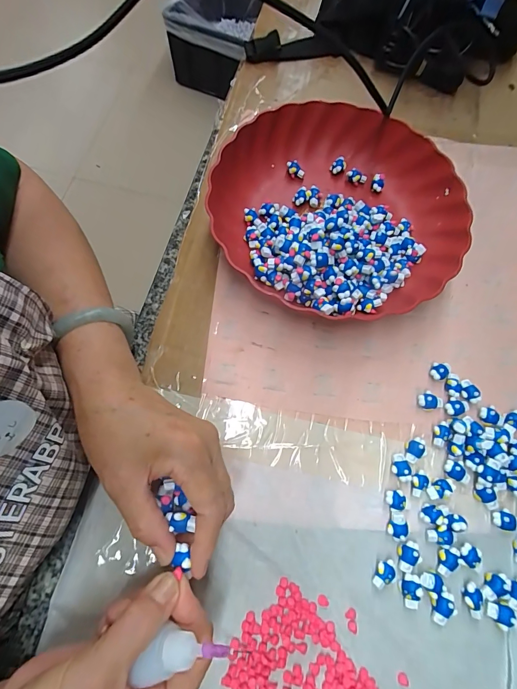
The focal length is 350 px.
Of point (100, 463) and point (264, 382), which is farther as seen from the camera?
point (264, 382)

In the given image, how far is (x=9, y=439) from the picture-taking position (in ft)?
0.645

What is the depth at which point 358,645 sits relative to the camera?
248 millimetres

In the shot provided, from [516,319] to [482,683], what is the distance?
0.989 feet

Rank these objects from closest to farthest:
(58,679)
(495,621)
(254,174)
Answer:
(58,679)
(495,621)
(254,174)

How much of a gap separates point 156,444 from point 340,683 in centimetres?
20.9

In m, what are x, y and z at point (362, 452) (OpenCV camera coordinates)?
(0.089, 0.092, 0.296)

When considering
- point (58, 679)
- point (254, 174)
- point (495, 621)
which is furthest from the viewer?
point (254, 174)

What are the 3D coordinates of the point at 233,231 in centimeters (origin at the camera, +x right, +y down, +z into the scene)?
(-2.6, -11.7, 35.9)

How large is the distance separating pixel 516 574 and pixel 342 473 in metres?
0.148

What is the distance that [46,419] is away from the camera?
20.8 centimetres

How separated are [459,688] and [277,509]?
170 millimetres

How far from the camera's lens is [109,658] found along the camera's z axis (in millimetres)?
178

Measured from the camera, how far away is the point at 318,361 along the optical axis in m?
0.323

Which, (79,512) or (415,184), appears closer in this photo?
(79,512)

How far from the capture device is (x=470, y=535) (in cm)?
27.8

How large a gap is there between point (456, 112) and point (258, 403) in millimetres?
461

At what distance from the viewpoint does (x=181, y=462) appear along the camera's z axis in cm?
20.3

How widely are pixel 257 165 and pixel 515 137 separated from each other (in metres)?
0.414

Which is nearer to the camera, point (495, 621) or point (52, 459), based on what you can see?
point (52, 459)

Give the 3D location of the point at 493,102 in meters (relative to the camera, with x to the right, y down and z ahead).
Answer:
(0.306, -0.315, 0.453)

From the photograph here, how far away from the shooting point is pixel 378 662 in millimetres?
246

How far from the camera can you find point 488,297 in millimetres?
358
